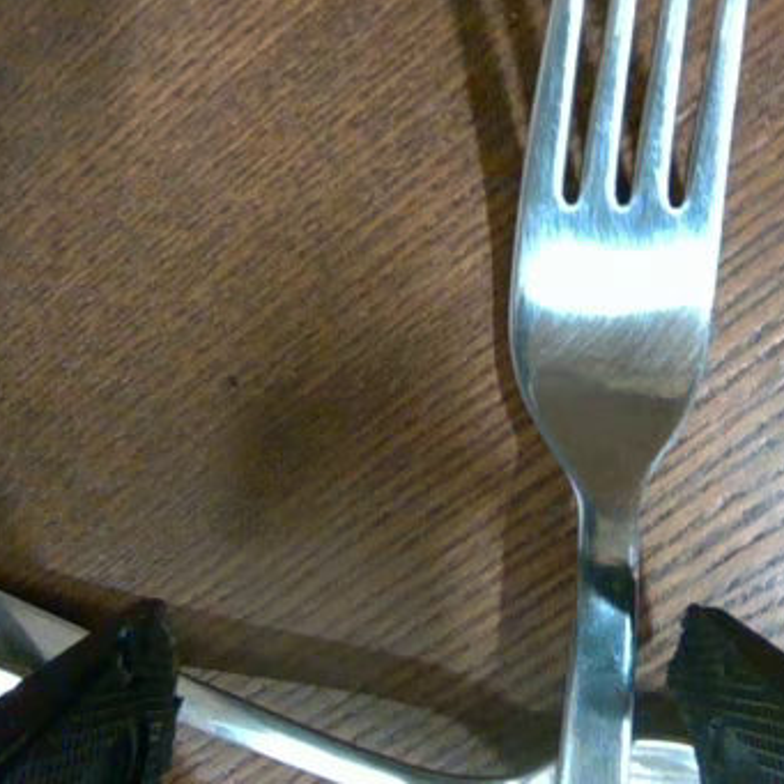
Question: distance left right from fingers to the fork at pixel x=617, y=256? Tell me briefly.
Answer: 25 mm to the right or so.

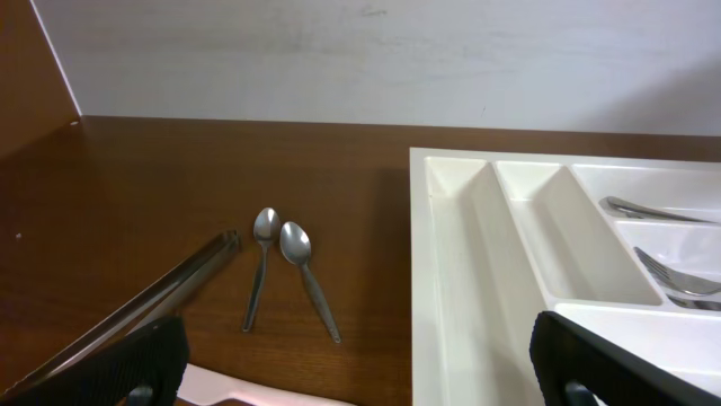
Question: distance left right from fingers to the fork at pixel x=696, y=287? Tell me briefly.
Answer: 297 mm to the right or so.

